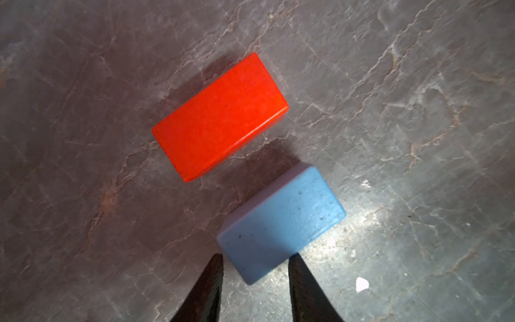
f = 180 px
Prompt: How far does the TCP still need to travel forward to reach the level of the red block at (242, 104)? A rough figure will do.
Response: 1 inch

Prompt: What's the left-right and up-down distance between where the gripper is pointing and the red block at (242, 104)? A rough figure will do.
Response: Left 0 inches, up 3 inches

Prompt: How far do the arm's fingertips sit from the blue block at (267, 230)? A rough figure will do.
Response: 1 inch

